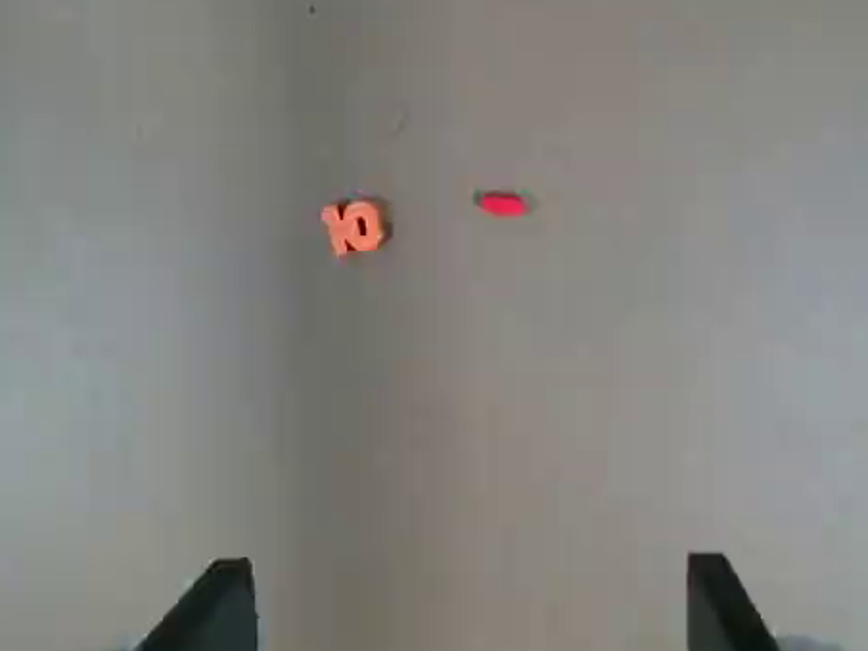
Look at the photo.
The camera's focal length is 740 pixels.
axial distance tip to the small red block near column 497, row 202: 40 centimetres
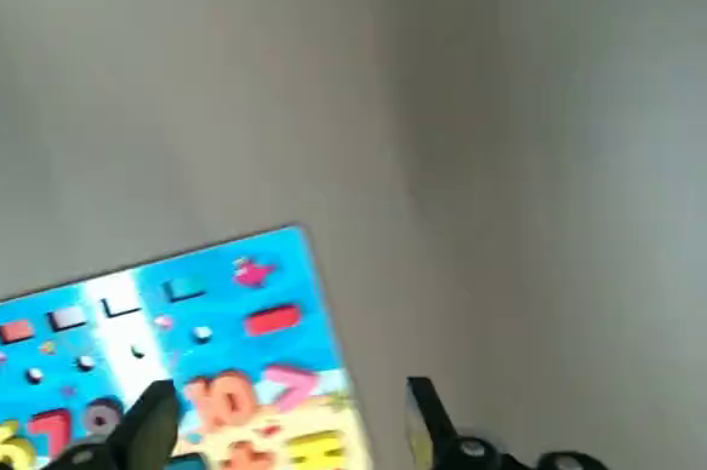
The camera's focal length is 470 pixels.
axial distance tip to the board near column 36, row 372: 16 centimetres
